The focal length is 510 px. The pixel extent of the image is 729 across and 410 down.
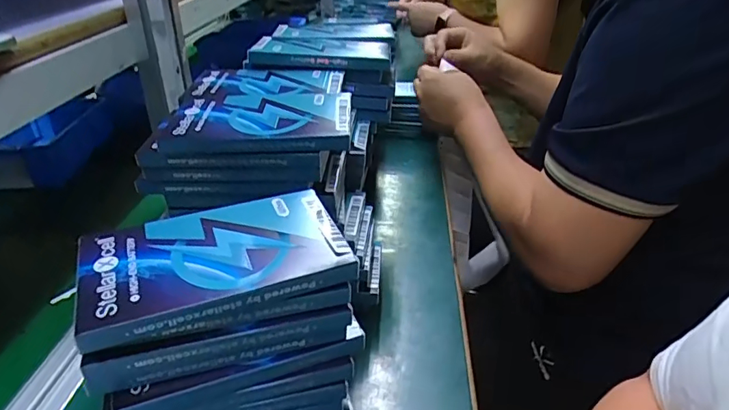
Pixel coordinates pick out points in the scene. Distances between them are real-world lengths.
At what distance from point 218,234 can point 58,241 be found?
1.862 feet

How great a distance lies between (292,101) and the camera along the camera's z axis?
40.4 cm

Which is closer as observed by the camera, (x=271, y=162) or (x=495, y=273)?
(x=271, y=162)

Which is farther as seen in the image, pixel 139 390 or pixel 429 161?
pixel 429 161

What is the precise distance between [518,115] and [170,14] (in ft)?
2.412

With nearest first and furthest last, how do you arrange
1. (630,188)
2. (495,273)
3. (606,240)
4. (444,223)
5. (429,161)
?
(630,188)
(606,240)
(444,223)
(429,161)
(495,273)

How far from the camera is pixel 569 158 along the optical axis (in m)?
0.454

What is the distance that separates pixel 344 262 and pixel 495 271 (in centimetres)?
62.4

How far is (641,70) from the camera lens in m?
0.400

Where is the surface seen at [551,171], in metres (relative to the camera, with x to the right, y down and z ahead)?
(0.173, -0.031, 0.473)

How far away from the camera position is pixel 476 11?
1101 mm

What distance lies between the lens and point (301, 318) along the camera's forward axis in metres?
0.271

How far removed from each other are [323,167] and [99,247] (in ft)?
0.507

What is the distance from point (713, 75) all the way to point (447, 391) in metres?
0.313

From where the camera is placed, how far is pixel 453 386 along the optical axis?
1.282 feet

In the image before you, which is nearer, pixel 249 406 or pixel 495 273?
pixel 249 406

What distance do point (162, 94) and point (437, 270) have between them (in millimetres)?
345

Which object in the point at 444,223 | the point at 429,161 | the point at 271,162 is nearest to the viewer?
the point at 271,162

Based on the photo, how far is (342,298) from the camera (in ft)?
0.901

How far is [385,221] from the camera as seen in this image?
1.946ft

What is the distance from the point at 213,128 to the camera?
1.200 ft

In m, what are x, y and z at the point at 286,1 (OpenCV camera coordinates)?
(-0.262, -0.680, 1.711)

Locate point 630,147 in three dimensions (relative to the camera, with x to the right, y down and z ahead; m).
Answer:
(0.215, -0.046, 0.415)
